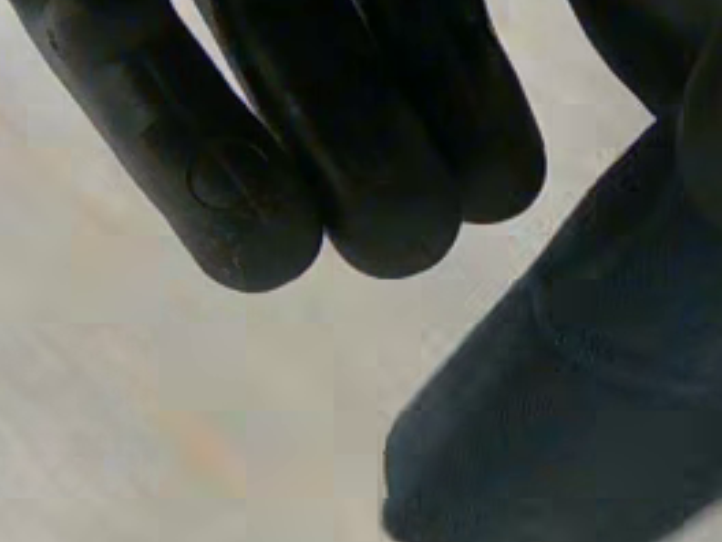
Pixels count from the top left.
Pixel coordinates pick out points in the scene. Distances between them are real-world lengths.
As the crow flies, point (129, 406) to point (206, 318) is 6.6 cm.
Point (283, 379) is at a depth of 61.1 cm.
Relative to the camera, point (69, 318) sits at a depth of 64.8 cm.
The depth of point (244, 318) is 62.1 cm.
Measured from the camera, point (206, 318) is 62.7 cm away.
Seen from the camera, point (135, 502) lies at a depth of 61.9 cm.
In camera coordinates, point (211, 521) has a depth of 60.7 cm.
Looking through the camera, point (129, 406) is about 62.9 cm away.
